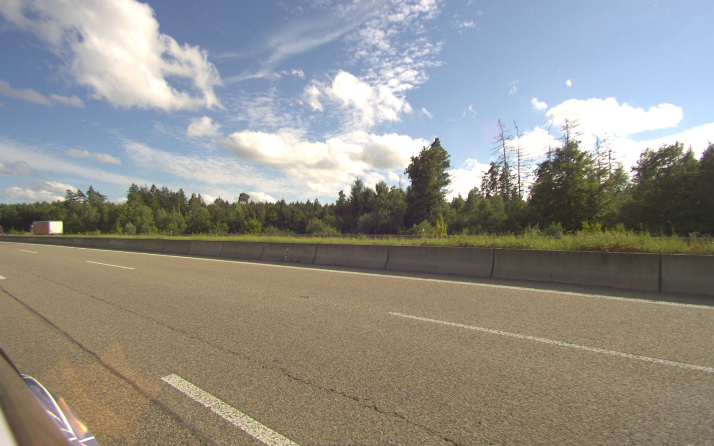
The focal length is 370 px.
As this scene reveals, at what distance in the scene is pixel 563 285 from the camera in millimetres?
8442

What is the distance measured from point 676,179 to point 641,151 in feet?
18.2

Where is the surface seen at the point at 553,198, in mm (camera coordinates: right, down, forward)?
(32872, -3737, 60283)

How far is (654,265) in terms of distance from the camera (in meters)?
7.81

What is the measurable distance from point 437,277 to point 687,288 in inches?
205

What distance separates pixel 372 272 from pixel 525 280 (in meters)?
4.39

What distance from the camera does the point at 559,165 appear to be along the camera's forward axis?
5903cm

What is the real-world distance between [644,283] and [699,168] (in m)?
60.1

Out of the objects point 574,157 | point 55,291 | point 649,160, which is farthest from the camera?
point 574,157

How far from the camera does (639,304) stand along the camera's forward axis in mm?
6475

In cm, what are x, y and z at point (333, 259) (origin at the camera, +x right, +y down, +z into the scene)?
(-66, 139, 1391)

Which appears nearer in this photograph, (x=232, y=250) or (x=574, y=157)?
(x=232, y=250)

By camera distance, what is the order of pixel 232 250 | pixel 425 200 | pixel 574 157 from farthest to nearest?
pixel 425 200
pixel 574 157
pixel 232 250

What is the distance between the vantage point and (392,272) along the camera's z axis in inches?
446

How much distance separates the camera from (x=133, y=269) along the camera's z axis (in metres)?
14.3

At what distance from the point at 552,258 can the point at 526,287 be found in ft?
4.68

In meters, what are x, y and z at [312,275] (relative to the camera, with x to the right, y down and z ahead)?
(-1.14, 1.55, 10.97)

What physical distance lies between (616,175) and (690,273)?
223ft

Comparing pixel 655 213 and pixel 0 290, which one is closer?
pixel 0 290

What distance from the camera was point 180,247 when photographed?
22.2 metres

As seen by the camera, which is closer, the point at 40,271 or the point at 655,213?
the point at 40,271

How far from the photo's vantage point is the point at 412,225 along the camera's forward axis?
7817cm

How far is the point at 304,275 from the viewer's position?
1112 cm
